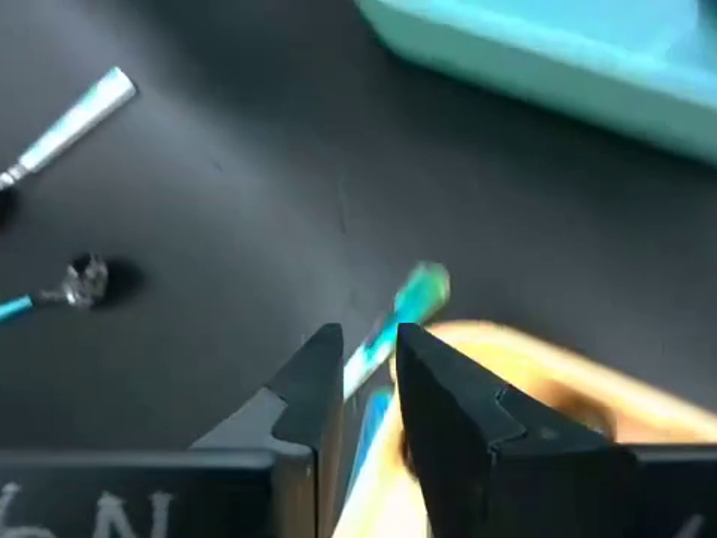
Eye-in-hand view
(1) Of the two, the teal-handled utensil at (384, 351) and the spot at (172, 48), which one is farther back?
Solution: the spot at (172, 48)
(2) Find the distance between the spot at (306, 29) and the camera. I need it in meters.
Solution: 0.294 meters
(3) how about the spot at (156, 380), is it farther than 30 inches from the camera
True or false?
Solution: false
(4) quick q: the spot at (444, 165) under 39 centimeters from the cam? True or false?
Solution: true
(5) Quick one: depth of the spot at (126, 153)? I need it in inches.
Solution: 12.5 inches
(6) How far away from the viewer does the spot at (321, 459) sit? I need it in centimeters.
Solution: 6.5 centimeters
